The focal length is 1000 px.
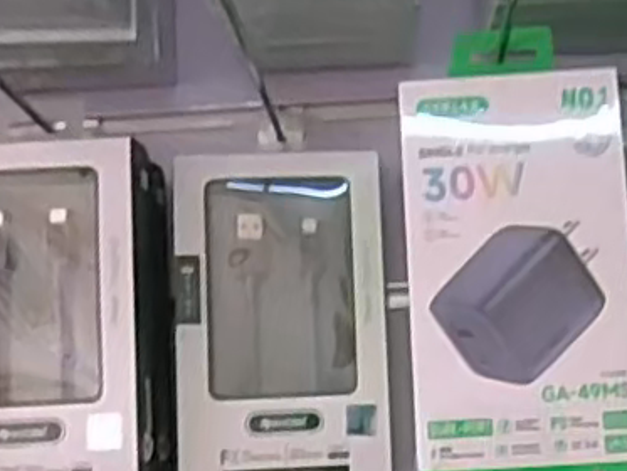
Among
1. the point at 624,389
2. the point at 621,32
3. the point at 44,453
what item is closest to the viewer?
the point at 624,389

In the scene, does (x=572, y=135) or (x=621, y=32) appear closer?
(x=572, y=135)

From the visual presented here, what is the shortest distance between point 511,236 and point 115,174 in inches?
7.13

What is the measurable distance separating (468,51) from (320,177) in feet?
0.332

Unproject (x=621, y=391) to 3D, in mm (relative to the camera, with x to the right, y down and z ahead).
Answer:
(119, 60, 378)

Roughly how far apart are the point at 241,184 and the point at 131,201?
0.057 meters

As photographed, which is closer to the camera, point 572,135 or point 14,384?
point 572,135

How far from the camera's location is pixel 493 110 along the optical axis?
0.407m

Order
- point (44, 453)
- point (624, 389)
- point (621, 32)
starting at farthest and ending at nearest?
point (621, 32)
point (44, 453)
point (624, 389)

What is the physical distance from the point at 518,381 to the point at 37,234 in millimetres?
230

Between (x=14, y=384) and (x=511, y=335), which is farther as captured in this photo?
(x=14, y=384)

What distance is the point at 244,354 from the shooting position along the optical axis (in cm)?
48.4

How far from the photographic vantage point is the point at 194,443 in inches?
18.60

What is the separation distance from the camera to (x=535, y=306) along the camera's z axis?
38.9cm

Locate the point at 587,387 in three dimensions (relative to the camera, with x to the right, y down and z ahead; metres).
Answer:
(0.106, 0.059, 0.380)

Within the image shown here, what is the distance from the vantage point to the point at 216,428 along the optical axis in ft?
1.551

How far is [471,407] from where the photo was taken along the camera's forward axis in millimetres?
384

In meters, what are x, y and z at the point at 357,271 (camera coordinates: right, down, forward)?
(0.021, 0.018, 0.485)

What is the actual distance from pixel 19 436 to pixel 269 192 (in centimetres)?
16.0

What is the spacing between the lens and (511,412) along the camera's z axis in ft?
1.253

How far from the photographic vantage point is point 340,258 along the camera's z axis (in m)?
0.489

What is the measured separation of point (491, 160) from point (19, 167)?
21.7 centimetres

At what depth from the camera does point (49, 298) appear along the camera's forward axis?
1.542ft
